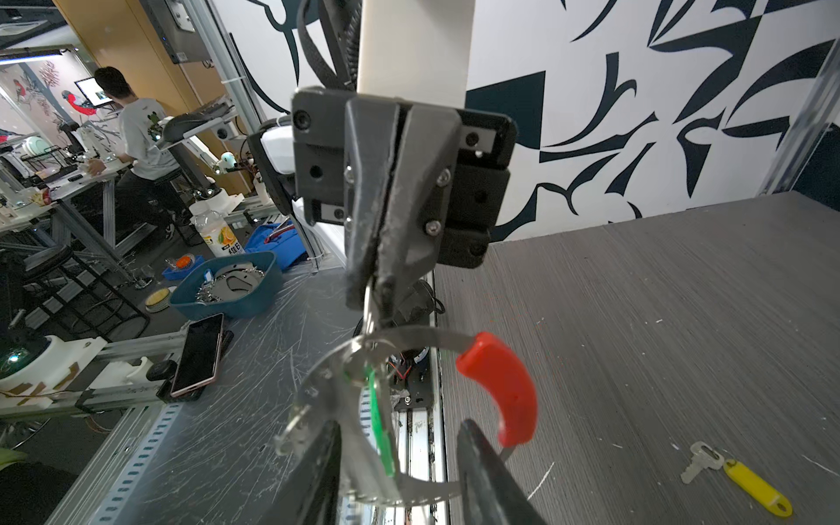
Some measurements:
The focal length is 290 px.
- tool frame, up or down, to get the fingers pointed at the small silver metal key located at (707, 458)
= down
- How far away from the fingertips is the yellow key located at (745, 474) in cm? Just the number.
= 43.2
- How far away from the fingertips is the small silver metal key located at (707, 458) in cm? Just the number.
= 42.4
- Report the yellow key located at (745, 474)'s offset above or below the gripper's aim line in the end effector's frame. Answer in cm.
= down by 22.3
